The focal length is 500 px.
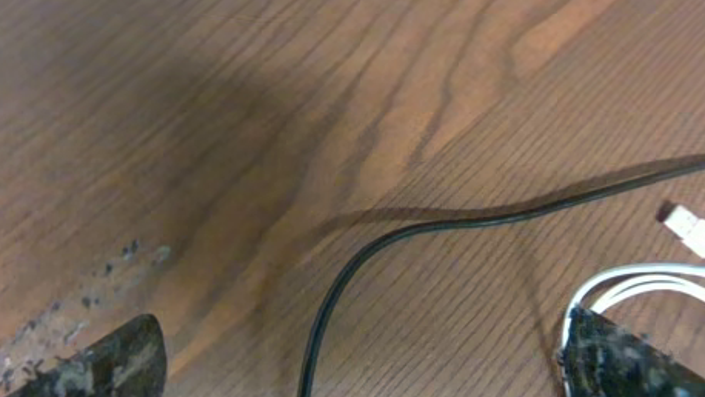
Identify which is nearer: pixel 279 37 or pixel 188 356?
pixel 188 356

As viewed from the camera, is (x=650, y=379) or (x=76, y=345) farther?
(x=76, y=345)

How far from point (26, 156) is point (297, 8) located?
0.143 m

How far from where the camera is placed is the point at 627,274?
23.0 centimetres

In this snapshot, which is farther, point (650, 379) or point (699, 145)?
point (699, 145)

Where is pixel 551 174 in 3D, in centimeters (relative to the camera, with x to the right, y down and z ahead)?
(9.7, -1.2, 24.1)

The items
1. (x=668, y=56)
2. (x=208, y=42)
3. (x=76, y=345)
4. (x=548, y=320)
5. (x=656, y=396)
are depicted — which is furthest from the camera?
(x=668, y=56)

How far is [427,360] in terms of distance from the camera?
0.694 ft

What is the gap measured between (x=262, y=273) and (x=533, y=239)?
12.4 cm

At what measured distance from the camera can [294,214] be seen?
8.77 inches

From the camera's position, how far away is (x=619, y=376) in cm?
7.1

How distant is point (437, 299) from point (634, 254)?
9.9 cm

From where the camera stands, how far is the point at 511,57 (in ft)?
0.843

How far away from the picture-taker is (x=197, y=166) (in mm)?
224

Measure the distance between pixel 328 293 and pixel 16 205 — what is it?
0.138 metres

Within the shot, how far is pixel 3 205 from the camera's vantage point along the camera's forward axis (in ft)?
0.692

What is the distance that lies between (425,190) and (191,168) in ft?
0.350

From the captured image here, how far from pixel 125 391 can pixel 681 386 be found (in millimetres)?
77

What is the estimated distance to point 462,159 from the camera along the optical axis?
238 mm

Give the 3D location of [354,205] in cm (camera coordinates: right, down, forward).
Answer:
(0.1, 0.3, 22.7)

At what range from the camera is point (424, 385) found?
20.9 cm

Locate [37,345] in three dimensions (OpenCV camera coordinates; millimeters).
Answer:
(-125, 58, 198)

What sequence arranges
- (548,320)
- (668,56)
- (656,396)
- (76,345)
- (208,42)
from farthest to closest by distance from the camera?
(668,56) > (208,42) > (548,320) > (76,345) > (656,396)
